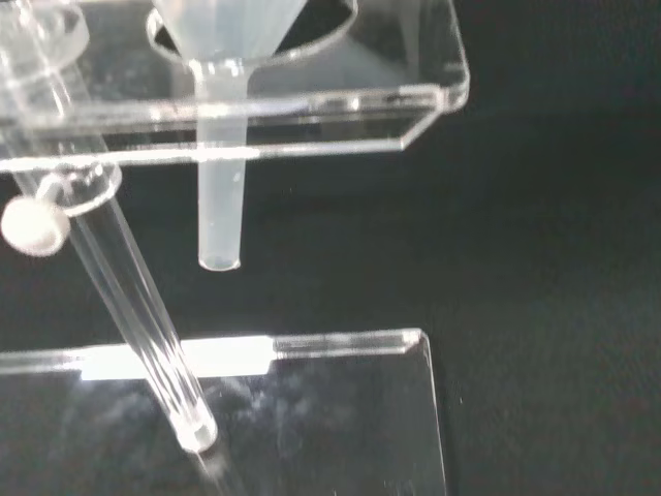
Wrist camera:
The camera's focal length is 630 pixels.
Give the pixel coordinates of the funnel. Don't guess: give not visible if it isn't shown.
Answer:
(x=222, y=155)
